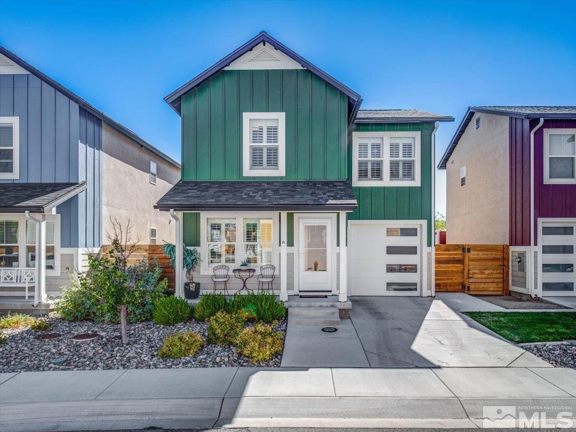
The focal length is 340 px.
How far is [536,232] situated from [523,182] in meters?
1.64

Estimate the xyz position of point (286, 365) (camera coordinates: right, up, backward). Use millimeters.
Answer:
(-20, -2532, -5777)

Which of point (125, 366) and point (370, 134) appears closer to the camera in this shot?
point (125, 366)

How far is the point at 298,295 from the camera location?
930 cm

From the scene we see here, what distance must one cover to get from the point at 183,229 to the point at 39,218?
371 centimetres

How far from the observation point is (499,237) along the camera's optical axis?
12.1 metres

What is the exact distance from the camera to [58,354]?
6.32m

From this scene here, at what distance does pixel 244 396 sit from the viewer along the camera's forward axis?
4699 mm

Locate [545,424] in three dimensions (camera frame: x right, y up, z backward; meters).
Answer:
(3.13, -2.53, -4.14)

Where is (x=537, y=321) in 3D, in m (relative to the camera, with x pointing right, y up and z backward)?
(6.00, -2.54, -8.16)

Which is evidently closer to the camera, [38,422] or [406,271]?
[38,422]

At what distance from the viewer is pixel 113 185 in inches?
461

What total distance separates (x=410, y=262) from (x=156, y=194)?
10.9 meters

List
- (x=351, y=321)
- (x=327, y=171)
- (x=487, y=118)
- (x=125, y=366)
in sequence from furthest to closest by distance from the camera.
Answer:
(x=487, y=118) > (x=327, y=171) > (x=351, y=321) > (x=125, y=366)

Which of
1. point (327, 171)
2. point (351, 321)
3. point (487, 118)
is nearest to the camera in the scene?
point (351, 321)

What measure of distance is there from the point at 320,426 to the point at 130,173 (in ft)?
37.9

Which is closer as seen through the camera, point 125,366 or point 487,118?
point 125,366

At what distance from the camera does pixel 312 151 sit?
9727 mm

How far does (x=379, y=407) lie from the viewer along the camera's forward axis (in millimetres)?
4430

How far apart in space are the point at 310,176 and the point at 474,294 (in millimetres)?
7026

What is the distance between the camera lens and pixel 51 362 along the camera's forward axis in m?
5.98

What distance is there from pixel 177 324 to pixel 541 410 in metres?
6.74

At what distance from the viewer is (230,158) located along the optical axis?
9.82 meters
